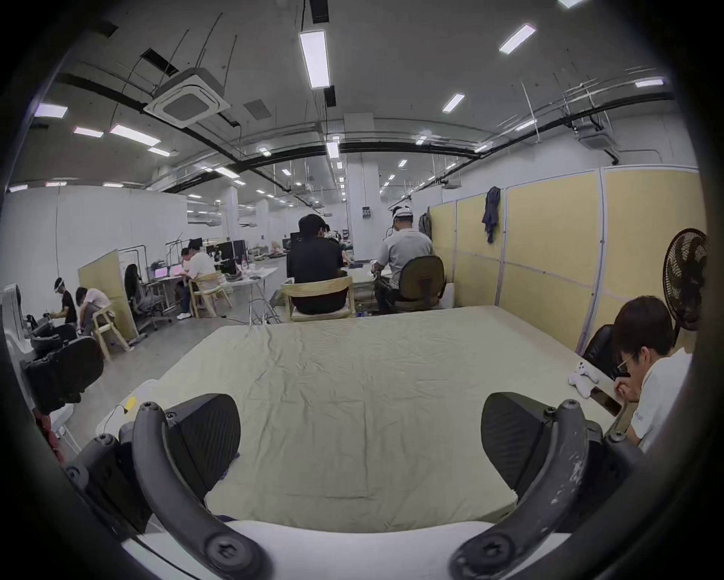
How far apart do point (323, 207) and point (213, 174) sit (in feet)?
13.361

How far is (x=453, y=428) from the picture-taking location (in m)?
0.496

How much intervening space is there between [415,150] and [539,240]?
595.4 cm

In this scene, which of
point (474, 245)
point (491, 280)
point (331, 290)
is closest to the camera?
point (331, 290)

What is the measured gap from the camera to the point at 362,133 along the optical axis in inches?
217.53

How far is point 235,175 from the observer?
17.189 ft

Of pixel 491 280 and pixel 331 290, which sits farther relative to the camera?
pixel 491 280

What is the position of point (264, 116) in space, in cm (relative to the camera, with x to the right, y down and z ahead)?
(-304.1, -539.7, 471.4)

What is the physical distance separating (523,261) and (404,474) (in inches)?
66.03

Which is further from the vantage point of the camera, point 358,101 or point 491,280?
point 358,101

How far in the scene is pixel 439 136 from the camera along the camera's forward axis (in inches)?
227.21

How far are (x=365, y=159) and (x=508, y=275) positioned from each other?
20.490ft

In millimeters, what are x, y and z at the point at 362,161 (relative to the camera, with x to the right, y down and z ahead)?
(-3, -4167, 6146)

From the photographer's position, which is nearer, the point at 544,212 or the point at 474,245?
the point at 544,212

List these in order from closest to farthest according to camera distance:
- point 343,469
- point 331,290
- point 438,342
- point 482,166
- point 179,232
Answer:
point 343,469
point 438,342
point 331,290
point 179,232
point 482,166

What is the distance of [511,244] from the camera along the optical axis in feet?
4.990

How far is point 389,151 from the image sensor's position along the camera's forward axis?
18.494ft

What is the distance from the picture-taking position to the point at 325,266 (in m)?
1.514

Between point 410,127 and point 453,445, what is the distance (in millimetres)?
8344

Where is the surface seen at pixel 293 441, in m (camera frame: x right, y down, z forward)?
(-0.197, 0.432, 0.495)

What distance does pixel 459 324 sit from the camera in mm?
1131

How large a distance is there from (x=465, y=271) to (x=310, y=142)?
6115mm

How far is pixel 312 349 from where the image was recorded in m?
1.003
